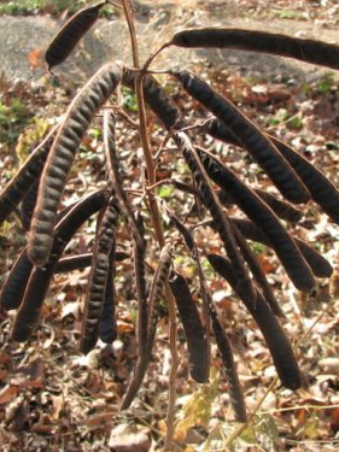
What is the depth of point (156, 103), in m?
0.31
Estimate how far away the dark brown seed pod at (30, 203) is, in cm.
34.5
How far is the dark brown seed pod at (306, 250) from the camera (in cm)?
36.0
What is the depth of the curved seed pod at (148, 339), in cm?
31.7
